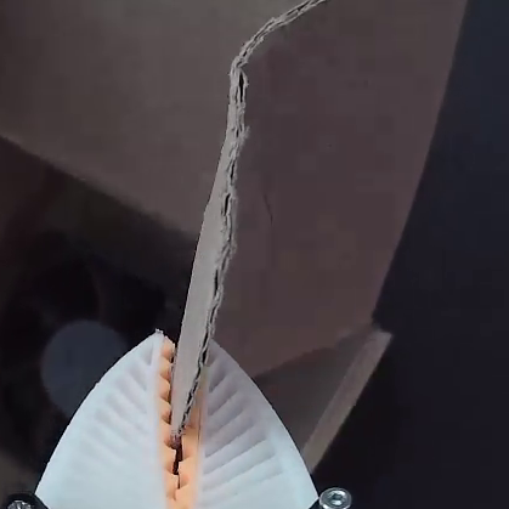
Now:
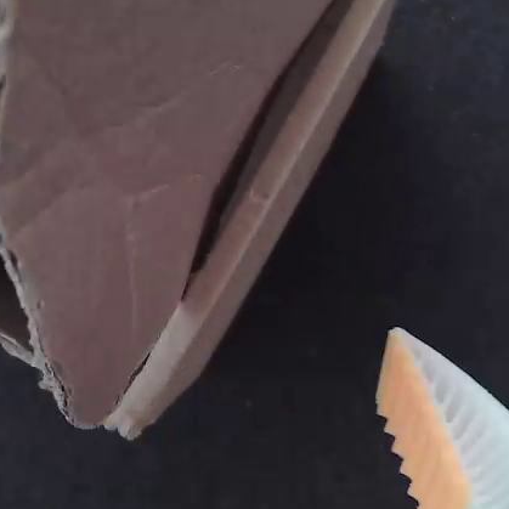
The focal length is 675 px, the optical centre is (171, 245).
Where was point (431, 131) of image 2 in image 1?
[419, 411]
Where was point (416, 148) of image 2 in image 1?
[404, 425]
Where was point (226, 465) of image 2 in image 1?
out of view
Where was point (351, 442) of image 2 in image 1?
out of view
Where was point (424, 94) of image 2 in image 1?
[418, 379]
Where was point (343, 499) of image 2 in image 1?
out of view
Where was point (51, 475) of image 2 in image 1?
out of view
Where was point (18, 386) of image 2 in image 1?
out of view
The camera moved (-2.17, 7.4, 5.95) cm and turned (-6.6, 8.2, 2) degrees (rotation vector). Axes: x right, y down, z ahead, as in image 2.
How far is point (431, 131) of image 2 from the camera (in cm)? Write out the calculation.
In image 1: (419, 411)
Lens distortion: too large to triangulate
Depth by eye ≈ 21.0 cm
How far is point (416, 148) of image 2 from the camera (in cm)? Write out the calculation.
In image 1: (404, 425)
Lens distortion: too large to triangulate
Depth by eye ≈ 21.0 cm
